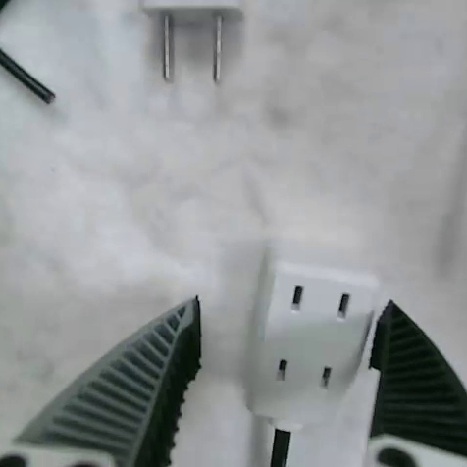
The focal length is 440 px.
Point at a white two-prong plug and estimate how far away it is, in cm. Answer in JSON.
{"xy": [173, 10], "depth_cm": 10.8}
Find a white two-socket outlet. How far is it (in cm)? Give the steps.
Position in the image: (315, 310)
Edges: (255, 330), (361, 360)
Span in the image = sqrt((361 - 255)^2 + (360 - 330)^2) = 110 px
Actual span ≈ 3.0 cm
Depth = focal length * actual span / span in the image = 440 * 3.0 / 110 = 12.0 cm
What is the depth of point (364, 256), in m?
0.130
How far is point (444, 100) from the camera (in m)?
0.116
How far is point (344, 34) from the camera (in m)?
0.113
